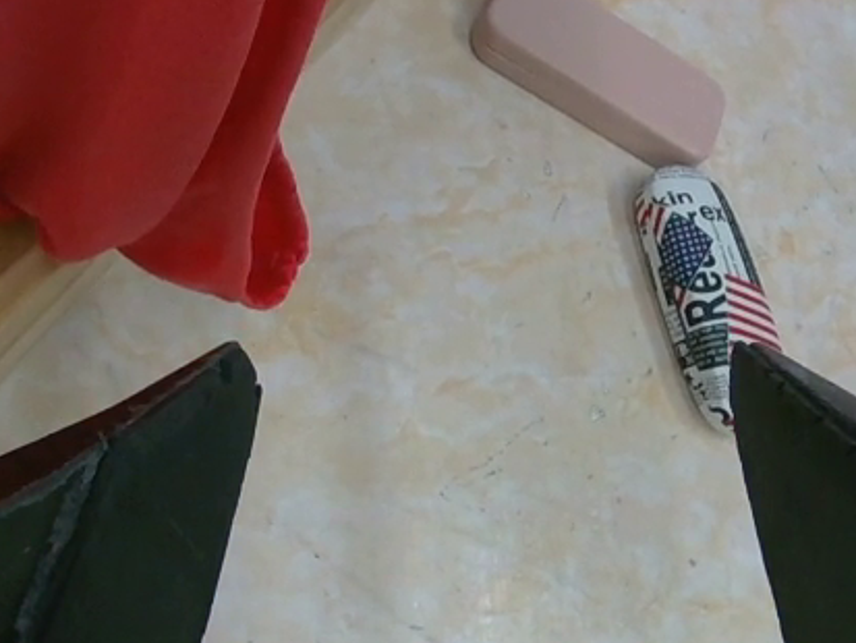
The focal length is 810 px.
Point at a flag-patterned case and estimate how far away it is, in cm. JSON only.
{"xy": [701, 268], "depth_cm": 44.6}
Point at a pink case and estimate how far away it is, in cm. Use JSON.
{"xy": [546, 36], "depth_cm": 48.3}
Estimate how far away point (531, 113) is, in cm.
49.3
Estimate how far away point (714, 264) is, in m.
0.450
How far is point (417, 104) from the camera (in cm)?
46.3
